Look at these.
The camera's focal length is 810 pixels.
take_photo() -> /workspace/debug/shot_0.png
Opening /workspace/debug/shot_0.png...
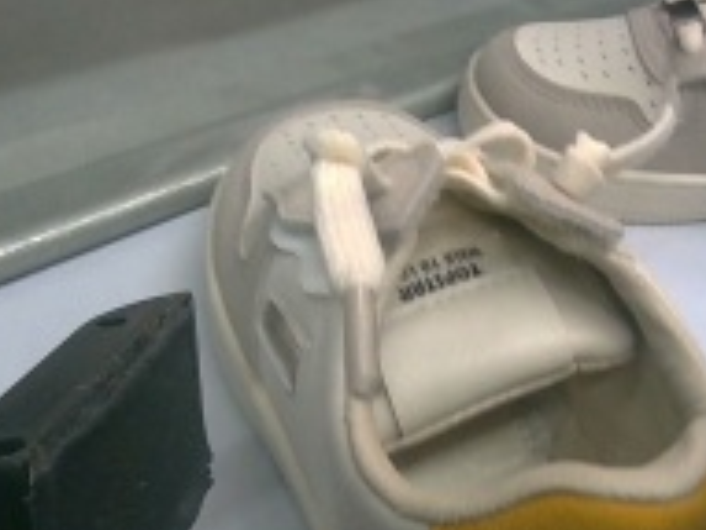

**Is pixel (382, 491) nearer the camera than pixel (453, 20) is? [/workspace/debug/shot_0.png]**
yes

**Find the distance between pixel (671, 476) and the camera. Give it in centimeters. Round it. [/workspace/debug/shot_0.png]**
9

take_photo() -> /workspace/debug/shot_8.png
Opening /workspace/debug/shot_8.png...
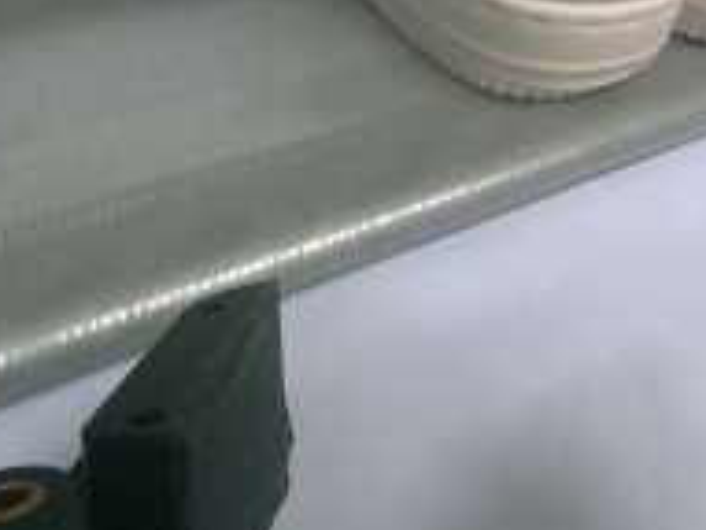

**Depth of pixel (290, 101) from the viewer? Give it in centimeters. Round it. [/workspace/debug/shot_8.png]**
16

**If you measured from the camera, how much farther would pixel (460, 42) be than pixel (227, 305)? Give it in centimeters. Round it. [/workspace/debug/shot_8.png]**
7

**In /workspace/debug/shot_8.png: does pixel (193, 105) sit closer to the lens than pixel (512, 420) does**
no

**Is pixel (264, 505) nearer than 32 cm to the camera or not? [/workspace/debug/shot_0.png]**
yes

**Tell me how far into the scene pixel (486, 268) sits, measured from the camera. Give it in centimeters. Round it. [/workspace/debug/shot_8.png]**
15

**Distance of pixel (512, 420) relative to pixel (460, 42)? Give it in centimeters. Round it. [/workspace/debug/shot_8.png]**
8

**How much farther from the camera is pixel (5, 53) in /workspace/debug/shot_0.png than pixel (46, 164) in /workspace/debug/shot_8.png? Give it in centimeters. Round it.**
13

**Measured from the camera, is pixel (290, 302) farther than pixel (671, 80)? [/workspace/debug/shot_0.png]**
no

